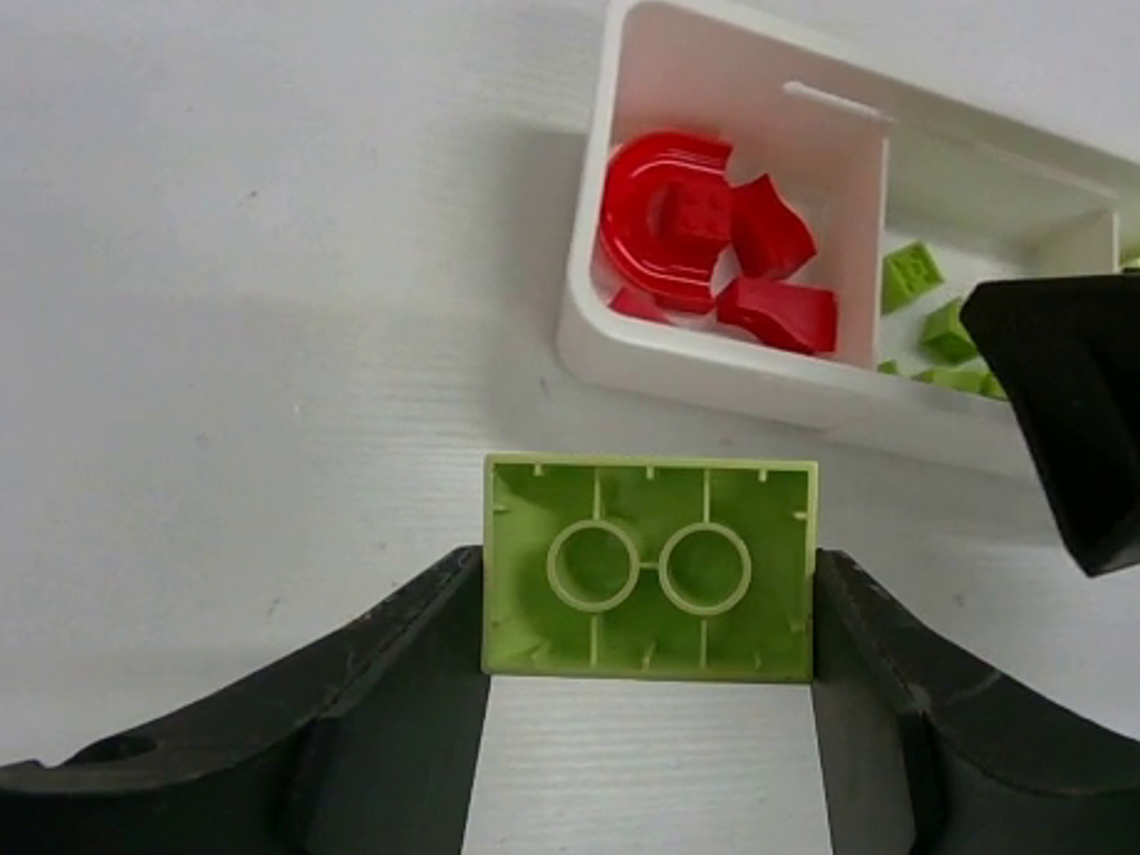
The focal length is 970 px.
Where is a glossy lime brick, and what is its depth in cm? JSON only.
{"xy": [630, 568], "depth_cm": 13.6}
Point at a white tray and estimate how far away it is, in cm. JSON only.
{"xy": [883, 159], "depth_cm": 28.2}
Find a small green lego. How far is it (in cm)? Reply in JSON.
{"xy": [910, 276], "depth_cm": 30.6}
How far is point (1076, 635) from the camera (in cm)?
32.7
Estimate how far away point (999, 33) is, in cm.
36.8
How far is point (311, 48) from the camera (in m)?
0.272
